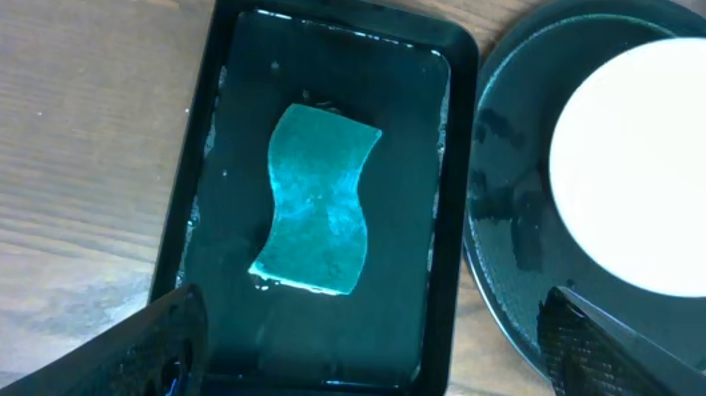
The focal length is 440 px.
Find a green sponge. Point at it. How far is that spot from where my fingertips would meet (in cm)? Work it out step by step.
Where the fingertips would meet: at (369, 309), depth ≈ 9.5 cm
Green sponge: at (310, 258), depth ≈ 27.7 cm
Ahead = object depth - fingertip depth = 27.7 - 9.5 = 18.2 cm
Right of the fingertips ≈ -3.9 cm
Down from the fingertips ≈ 3.1 cm
Distance = √(ahead² + right² + down²) = √(18.2² + (-3.9)² + 3.1²) = 18.9 cm
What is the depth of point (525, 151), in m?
0.355
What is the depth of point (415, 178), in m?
0.330
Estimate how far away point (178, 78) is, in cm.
30.3
